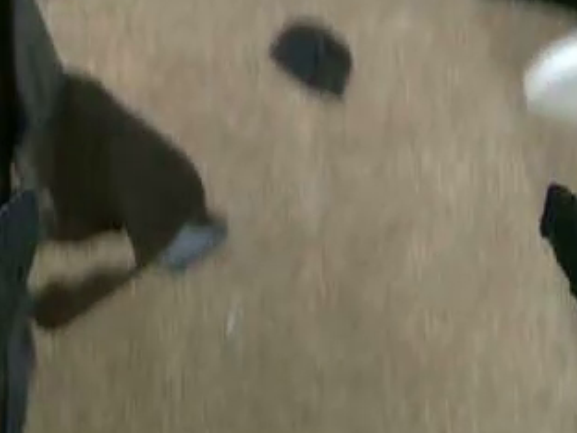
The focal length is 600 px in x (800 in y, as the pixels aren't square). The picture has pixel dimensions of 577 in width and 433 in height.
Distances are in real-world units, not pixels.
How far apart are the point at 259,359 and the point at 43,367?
0.111 m

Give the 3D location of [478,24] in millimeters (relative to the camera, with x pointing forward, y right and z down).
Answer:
(514, 155, -119)

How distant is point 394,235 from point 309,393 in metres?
0.104

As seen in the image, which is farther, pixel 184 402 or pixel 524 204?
pixel 524 204

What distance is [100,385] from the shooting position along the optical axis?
0.291m

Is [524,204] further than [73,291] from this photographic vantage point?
Yes

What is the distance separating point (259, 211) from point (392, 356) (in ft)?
0.325

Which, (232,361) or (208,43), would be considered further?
(208,43)

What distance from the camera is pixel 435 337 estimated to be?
35.9 centimetres

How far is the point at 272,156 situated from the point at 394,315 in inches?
4.17

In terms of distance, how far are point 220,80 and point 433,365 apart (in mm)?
192

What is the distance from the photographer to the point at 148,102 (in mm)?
382

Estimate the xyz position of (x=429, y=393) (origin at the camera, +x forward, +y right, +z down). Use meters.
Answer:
(0.341, 0.076, 0.072)

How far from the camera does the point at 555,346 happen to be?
0.379m

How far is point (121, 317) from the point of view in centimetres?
31.1

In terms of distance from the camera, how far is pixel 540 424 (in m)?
0.351

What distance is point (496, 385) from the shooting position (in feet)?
1.166

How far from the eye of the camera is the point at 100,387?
29.1cm

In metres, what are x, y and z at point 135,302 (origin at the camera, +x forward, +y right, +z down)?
(0.317, -0.083, 0.034)

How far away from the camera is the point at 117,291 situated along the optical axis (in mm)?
317

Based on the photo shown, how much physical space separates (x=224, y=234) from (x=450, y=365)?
0.459 feet
